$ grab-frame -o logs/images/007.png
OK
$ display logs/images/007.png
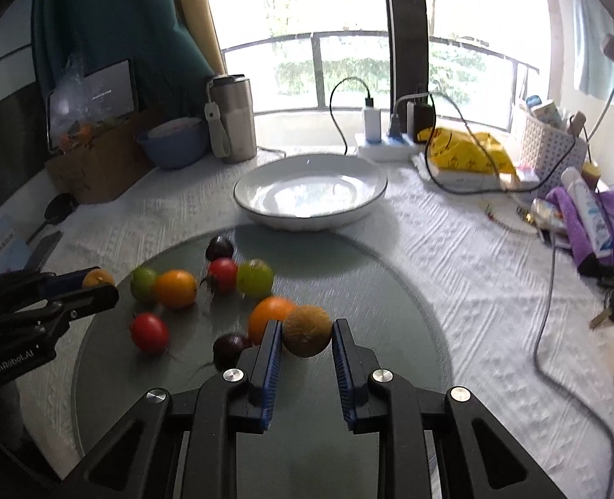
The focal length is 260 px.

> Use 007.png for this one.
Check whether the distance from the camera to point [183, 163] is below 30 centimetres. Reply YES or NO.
NO
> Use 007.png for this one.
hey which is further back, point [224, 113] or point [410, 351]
point [224, 113]
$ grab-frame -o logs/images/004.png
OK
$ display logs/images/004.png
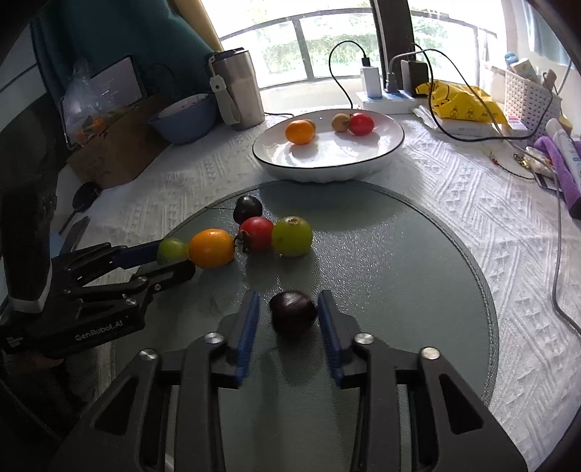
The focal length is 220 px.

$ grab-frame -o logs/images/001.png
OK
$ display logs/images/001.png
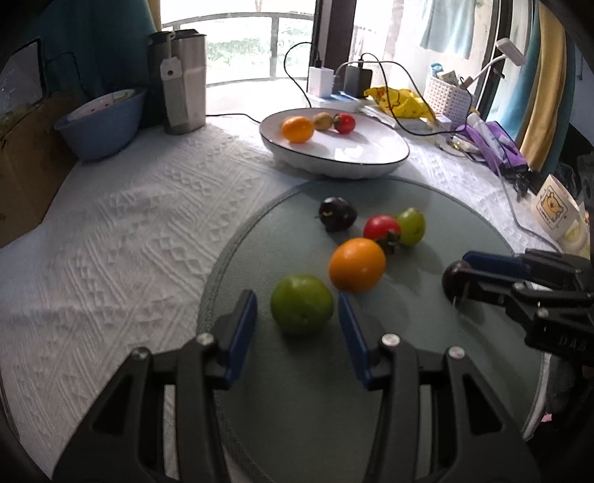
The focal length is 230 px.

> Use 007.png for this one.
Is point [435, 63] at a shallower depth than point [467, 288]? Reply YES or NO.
NO
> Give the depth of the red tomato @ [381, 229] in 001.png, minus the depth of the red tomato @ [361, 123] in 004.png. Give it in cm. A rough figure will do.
-10 centimetres
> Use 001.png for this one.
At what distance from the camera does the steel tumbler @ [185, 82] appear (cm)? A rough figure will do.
22 centimetres
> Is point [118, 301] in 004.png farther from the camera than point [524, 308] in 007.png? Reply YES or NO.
NO
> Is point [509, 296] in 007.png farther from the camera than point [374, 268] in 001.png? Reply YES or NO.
YES
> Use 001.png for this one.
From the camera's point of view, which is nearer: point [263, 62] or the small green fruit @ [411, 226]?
the small green fruit @ [411, 226]
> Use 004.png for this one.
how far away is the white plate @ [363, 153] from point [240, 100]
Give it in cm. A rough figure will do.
25 centimetres
